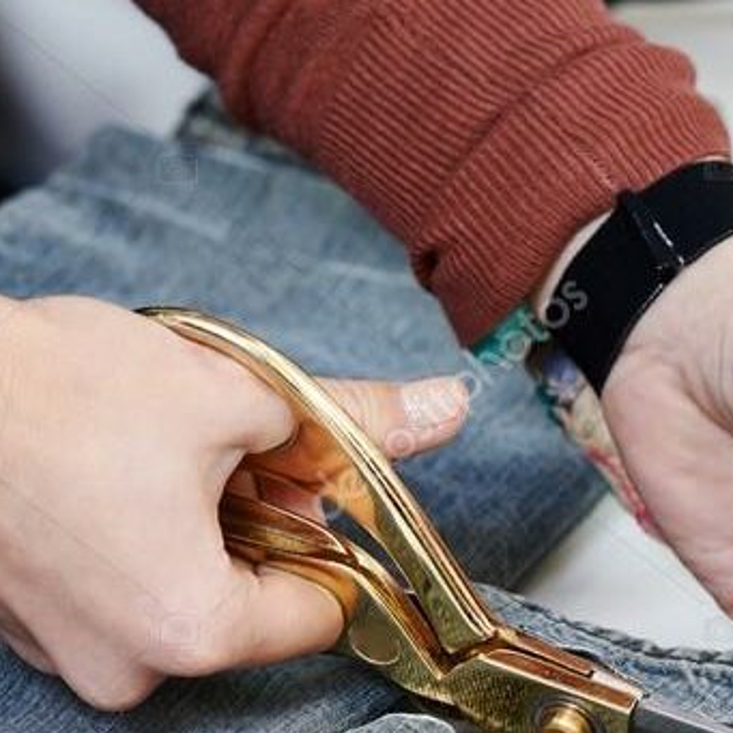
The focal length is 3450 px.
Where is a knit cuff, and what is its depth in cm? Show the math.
Location: (557, 177)
Opposite edges: (433, 291), (686, 63)
Span in the image = √((686 − 433)² + (291 − 63)²) = 341 px
True span ≈ 8.1 cm
Depth = focal length × true span ÷ span in the image = 3450 × 8.1 ÷ 341 = 82.0 cm
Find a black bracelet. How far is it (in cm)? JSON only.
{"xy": [648, 259], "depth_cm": 80.1}
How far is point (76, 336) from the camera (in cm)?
70.7
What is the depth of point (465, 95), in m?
0.822
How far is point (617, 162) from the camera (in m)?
0.805
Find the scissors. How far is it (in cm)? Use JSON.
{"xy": [497, 652], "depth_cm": 71.4}
